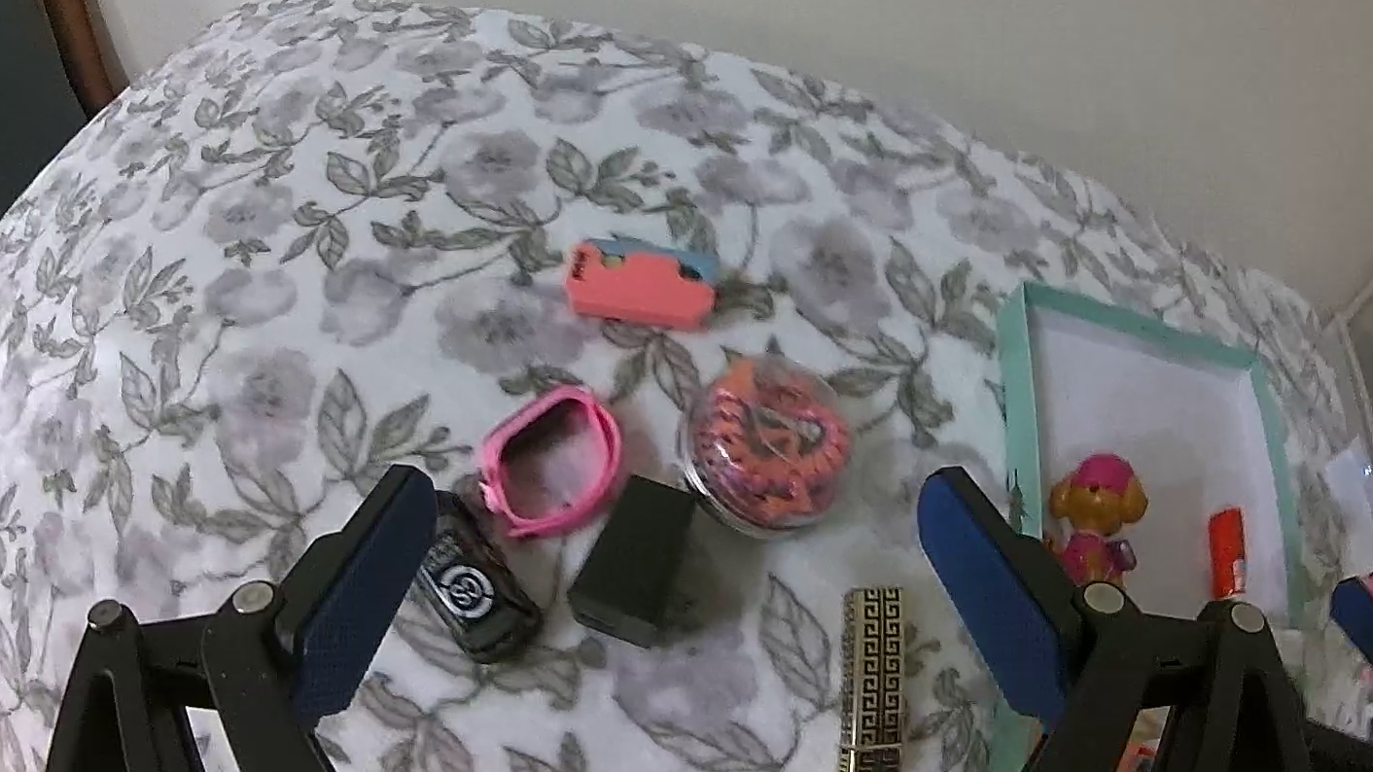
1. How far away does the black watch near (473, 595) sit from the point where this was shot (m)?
about 0.180 meters
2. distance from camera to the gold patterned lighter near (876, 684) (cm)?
about 17.8 centimeters
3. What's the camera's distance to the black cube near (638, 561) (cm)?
about 18.1 centimeters
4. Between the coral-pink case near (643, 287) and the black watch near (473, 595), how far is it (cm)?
about 15.5 centimeters
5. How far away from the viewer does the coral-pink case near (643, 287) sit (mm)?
about 276 millimeters
